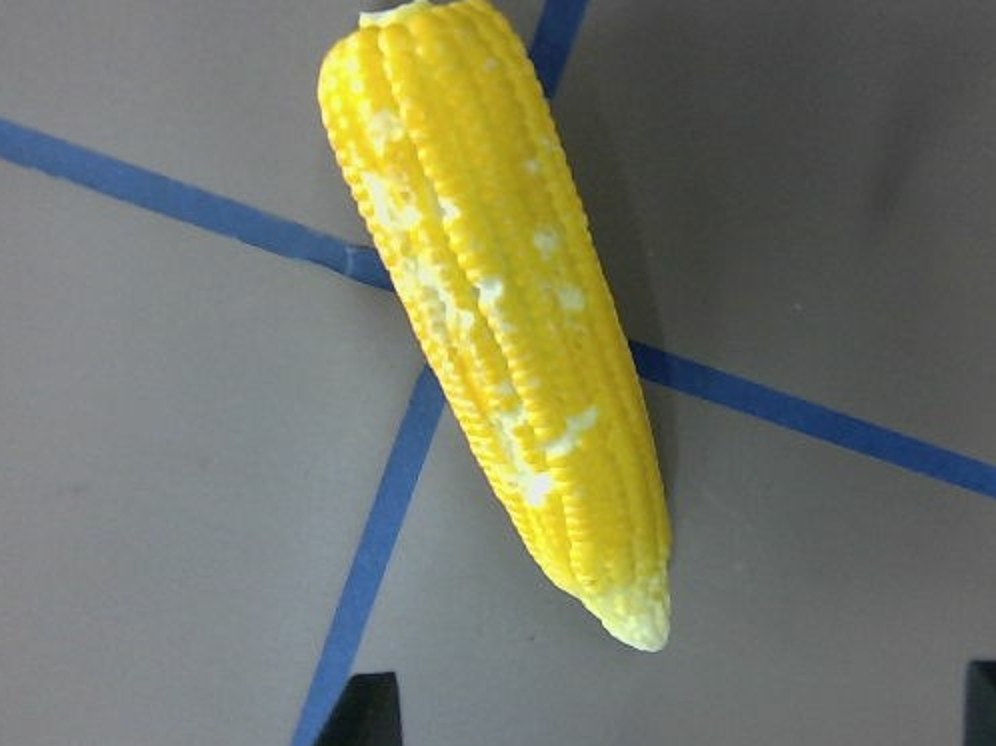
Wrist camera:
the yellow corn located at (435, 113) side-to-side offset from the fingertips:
Left 49 mm
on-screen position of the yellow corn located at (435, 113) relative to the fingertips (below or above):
Above
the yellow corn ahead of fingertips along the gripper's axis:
49 mm
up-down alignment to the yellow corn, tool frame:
Up 104 mm
